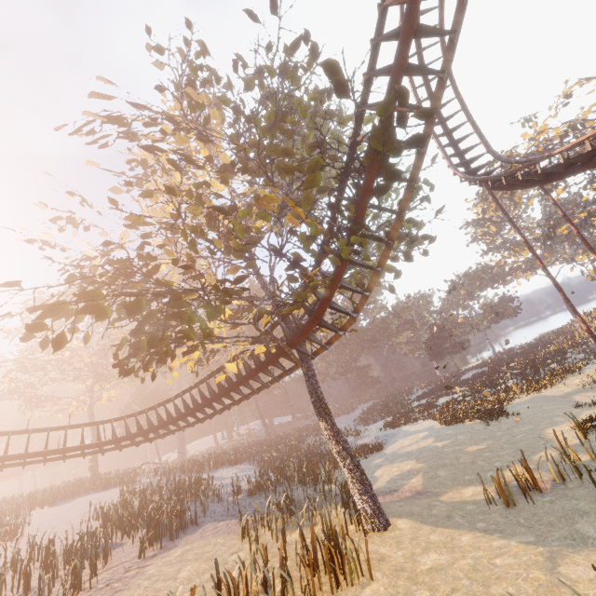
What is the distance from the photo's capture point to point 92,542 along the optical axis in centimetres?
1038

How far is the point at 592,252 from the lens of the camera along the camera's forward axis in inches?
511

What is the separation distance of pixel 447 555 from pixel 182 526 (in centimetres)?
1117

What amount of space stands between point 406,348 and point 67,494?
64.3 metres

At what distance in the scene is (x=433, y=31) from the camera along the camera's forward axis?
7680 mm

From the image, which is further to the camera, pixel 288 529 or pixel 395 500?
pixel 395 500

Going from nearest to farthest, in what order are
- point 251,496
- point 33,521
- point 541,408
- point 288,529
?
point 288,529 < point 251,496 < point 541,408 < point 33,521

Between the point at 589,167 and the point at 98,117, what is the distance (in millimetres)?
16117

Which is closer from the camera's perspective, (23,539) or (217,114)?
(217,114)

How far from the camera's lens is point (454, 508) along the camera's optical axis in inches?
415

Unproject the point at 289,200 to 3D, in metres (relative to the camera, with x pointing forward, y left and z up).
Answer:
(8.25, 0.24, 2.69)

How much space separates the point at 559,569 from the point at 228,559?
29.7 feet

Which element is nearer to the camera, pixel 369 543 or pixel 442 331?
pixel 369 543

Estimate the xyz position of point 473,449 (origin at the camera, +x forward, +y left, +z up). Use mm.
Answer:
(15438, -9094, -7839)

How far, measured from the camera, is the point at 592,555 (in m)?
6.62

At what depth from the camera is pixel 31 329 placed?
23.3ft

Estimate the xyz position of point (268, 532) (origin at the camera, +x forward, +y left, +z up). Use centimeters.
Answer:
(1147, 113, -901)

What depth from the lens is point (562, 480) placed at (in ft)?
31.8

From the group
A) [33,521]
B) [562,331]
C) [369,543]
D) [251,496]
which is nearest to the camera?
[369,543]

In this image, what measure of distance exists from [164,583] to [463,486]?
11.2 metres

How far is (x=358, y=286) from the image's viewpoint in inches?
463

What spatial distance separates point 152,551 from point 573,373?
2828cm

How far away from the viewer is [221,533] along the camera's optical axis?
39.7ft
